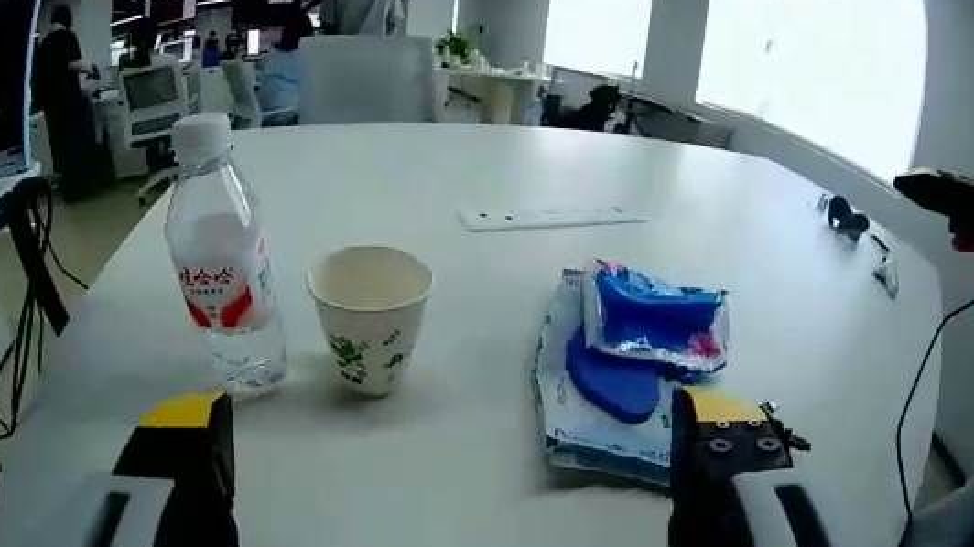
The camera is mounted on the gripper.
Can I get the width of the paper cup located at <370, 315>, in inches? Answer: Around 2.4 inches.
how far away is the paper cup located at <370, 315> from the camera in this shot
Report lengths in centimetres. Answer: Around 19.8 centimetres.
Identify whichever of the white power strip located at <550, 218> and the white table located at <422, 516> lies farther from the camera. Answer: The white power strip.
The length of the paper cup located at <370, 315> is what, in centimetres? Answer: Around 9.1 centimetres.
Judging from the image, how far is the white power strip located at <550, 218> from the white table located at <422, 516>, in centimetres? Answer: Around 41.8 centimetres.
